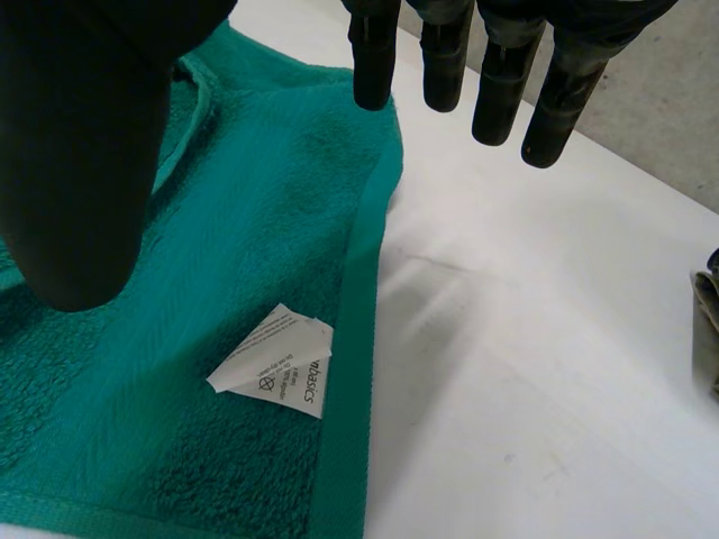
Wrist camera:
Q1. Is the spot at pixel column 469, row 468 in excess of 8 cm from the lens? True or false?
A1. true

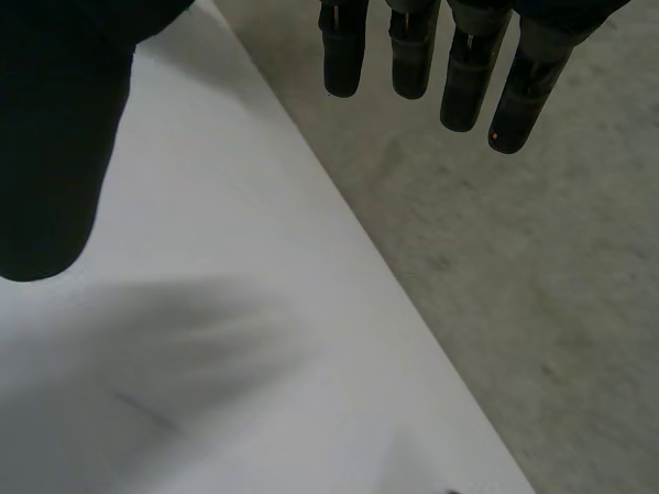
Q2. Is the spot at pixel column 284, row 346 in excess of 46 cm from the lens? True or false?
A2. false

